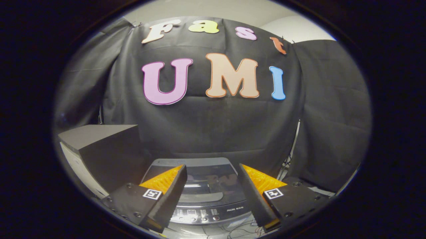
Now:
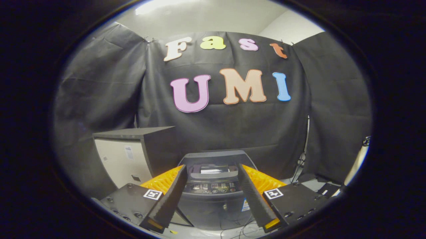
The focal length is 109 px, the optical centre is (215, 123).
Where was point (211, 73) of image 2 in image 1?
[194, 57]
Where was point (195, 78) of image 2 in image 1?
[173, 62]
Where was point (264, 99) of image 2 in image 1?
[256, 94]
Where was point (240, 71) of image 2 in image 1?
[231, 59]
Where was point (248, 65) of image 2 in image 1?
[243, 54]
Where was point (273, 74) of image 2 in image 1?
[270, 68]
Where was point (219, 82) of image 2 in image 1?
[203, 69]
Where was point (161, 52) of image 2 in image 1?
[143, 34]
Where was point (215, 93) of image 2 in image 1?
[196, 81]
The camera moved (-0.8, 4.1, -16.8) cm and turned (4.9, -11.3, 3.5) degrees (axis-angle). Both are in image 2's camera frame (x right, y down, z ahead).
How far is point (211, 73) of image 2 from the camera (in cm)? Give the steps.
In image 1: (194, 57)
Lens distortion: too large to triangulate
Estimated depth: about 73.3 cm
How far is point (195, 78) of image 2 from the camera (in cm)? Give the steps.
In image 1: (173, 62)
Lens distortion: too large to triangulate
Estimated depth: about 73.3 cm
